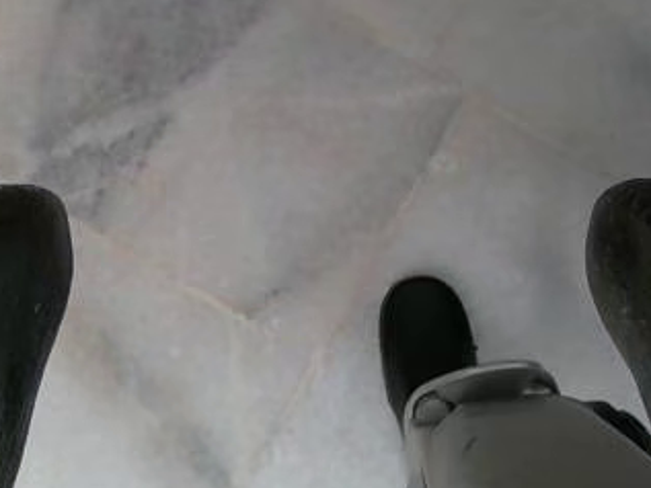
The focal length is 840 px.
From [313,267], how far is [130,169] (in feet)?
0.571

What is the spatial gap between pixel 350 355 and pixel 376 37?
0.258 meters

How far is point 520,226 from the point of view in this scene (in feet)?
2.185

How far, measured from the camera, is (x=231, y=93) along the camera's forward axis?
0.682 metres

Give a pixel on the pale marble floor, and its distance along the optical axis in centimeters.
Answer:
(222,74), 68.3 centimeters

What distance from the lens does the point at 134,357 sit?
27.08 inches

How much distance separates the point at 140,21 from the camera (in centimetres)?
68.8

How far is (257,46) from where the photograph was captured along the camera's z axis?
68.0 cm

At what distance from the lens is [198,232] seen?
68.4 centimetres

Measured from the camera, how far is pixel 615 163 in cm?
66.2

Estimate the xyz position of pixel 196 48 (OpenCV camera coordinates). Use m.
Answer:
(-0.110, -0.165, 0.685)

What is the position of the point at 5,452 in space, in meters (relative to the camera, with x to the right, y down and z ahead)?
(-0.032, 0.020, 0.082)

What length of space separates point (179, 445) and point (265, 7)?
1.205 feet

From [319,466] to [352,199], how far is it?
21.2cm

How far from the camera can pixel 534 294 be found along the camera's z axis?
0.666 meters
